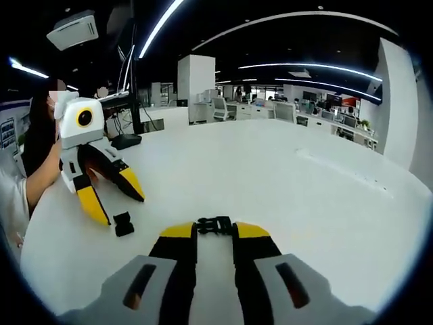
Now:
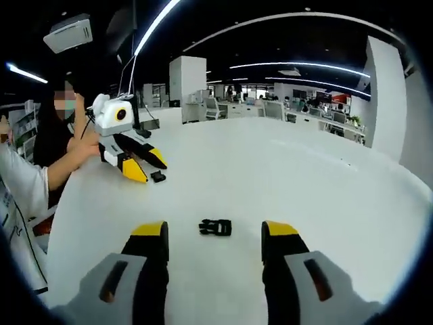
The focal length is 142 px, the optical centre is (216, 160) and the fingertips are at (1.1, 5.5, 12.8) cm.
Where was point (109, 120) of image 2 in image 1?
[69, 126]
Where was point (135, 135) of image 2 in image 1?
[107, 146]
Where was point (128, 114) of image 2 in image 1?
[96, 117]
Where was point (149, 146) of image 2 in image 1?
[121, 163]
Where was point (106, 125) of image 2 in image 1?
[66, 134]
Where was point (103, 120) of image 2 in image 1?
[62, 127]
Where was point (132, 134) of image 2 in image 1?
[103, 145]
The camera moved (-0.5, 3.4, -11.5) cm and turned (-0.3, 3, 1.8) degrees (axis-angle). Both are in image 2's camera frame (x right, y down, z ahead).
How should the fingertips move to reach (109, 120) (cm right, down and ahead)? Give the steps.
Match in image 1: (69, 126)
Lens distortion: too large to triangulate
Depth ≈ 20.2 cm
Right of the camera ≈ -19.9 cm
Down from the camera ≈ -7.5 cm
From the fingertips = (right, down, depth) - fingertips = (-19.9, -7.5, 20.2) - (1.1, 5.5, 12.8) = (-21.0, -13.0, 7.4) cm
Between the fingers? no
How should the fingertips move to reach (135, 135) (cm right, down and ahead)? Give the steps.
Match in image 1: (107, 146)
Lens distortion: too large to triangulate
Depth ≈ 26.9 cm
Right of the camera ≈ -17.5 cm
Down from the camera ≈ -5.5 cm
From the fingertips = (right, down, depth) - fingertips = (-17.5, -5.5, 26.9) - (1.1, 5.5, 12.8) = (-18.6, -11.0, 14.1) cm
Between the fingers? no
